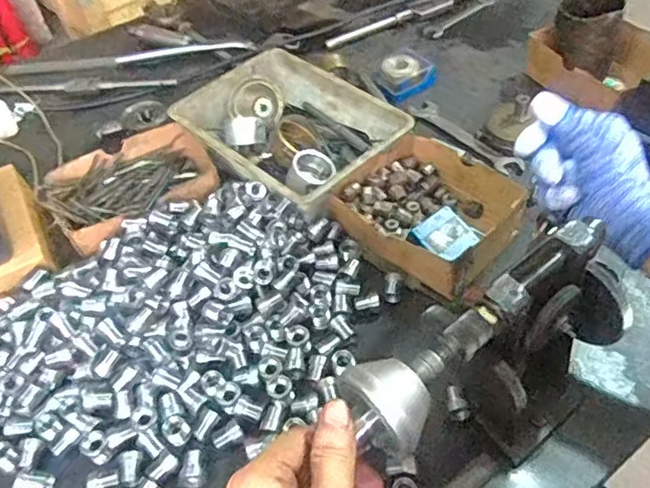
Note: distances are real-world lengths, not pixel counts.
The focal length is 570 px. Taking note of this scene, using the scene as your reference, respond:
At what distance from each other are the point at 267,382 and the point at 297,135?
31.3cm

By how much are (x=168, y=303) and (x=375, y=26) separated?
1.899ft

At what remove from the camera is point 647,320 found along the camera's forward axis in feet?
1.676

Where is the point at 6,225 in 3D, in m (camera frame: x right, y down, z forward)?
(-0.327, -0.019, 0.597)

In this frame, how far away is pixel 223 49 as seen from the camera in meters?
0.870

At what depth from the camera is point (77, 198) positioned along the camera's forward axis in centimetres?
63.6

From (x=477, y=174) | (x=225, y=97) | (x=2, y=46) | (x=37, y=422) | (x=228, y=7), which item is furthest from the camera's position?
(x=2, y=46)

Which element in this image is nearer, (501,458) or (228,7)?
(501,458)

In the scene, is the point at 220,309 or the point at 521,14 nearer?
the point at 220,309

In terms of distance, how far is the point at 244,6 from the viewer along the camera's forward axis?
0.978 meters

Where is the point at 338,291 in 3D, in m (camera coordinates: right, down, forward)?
(0.013, 0.046, 0.547)

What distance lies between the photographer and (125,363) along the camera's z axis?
501mm

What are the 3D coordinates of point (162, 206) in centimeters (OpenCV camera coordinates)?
(-16.8, -3.9, 59.9)

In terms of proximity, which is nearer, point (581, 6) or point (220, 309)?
point (220, 309)

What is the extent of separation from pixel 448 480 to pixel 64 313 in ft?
1.158

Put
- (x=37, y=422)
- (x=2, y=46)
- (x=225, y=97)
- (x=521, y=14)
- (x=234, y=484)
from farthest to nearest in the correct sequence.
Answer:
1. (x=2, y=46)
2. (x=521, y=14)
3. (x=225, y=97)
4. (x=37, y=422)
5. (x=234, y=484)

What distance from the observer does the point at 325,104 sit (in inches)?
28.18

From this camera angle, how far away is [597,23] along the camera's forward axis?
681 mm

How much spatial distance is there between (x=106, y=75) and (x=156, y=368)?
0.537 m

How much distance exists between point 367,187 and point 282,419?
0.260m

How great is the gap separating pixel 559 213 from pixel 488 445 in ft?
0.616

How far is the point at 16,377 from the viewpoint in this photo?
50.8cm

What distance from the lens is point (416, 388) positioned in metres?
0.297
